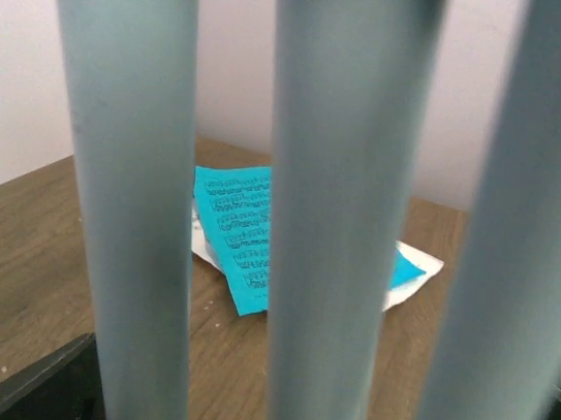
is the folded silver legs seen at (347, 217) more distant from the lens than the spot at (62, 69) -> No.
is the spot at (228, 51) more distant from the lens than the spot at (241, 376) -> Yes.
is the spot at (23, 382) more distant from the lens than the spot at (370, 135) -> Yes.
